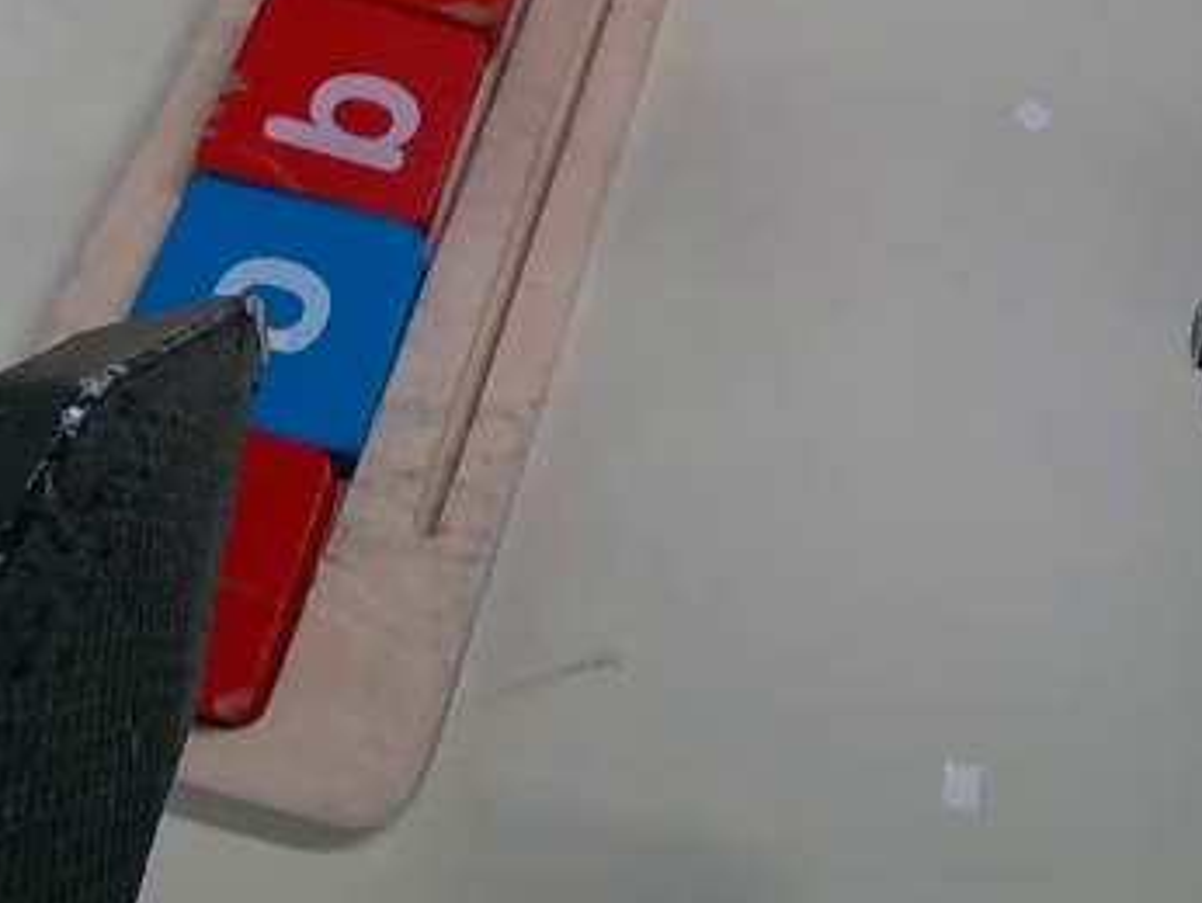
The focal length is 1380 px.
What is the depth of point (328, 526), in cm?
15.9
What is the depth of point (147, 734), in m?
0.079
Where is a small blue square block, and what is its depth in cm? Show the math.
Location: (335, 276)
Edges: (154, 262), (394, 352)
Size in pixels = sqrt((394 - 154)**2 + (352 - 262)**2) = 256 px
True size ~ 3.2 cm
Distance from the camera = focal length * true size / size in pixels = 1380 * 3.2 / 256 = 17.2 cm
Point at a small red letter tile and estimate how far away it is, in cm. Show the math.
Location: (349, 95)
Edges: (234, 71), (461, 134)
Size in pixels = sqrt((461 - 234)**2 + (134 - 71)**2) = 236 px
True size ~ 3.1 cm
Distance from the camera = focal length * true size / size in pixels = 1380 * 3.1 / 236 = 18.1 cm
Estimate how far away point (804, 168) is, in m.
0.191
